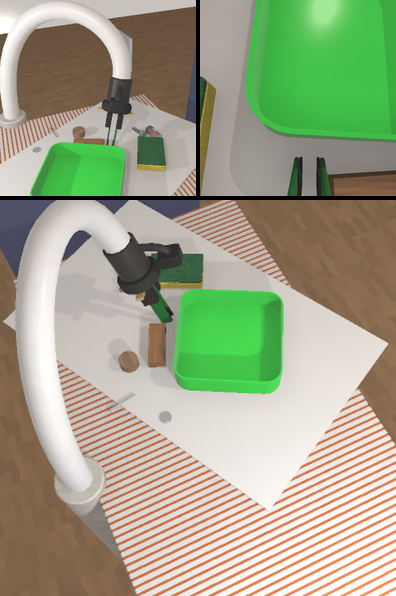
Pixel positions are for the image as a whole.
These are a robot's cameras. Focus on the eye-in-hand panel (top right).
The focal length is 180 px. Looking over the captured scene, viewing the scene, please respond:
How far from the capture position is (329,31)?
18.0cm

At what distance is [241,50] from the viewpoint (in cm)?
16.9

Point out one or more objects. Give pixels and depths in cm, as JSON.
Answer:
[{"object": "block", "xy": [388, 183], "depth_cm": 13.4}, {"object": "tray", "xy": [367, 70], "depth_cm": 17.3}]

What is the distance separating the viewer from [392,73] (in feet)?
0.575

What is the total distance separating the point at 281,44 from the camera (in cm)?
17.1

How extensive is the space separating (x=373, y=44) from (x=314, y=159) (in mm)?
127

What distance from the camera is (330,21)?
0.601 ft

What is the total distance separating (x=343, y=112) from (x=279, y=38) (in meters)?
0.091

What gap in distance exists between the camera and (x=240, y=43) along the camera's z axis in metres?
0.171

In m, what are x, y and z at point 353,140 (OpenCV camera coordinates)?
(0.049, 0.038, 0.158)

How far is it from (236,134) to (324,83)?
0.088 meters

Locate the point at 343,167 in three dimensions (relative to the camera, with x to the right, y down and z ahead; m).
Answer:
(0.039, 0.059, 0.152)

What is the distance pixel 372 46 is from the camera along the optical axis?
0.593 feet

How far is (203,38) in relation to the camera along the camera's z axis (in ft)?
0.553

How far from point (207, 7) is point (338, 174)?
193mm
